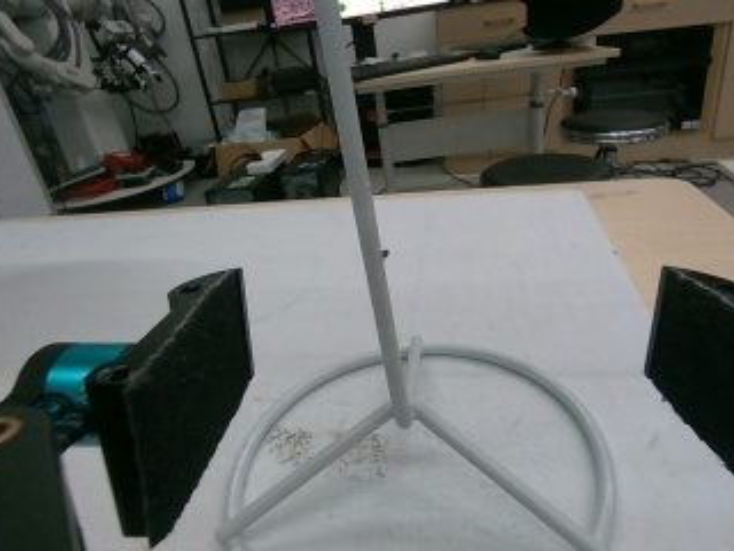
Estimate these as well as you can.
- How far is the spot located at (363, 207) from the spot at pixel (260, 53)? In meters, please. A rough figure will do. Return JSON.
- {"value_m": 3.4}
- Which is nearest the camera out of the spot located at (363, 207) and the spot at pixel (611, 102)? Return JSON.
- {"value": "spot located at (363, 207)"}
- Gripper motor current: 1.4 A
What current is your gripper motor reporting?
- 1.4 A
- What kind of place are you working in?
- It looks like a cluttered lab or workshop with desks, stools and equipment.
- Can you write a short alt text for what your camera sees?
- A thin upright stand with a round wire base sits on a table between two black gripper jaws.
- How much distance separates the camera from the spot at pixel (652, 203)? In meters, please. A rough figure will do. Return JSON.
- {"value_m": 0.4}
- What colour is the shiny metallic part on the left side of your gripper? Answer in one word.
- Teal
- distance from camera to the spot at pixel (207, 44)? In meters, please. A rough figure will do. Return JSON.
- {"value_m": 3.1}
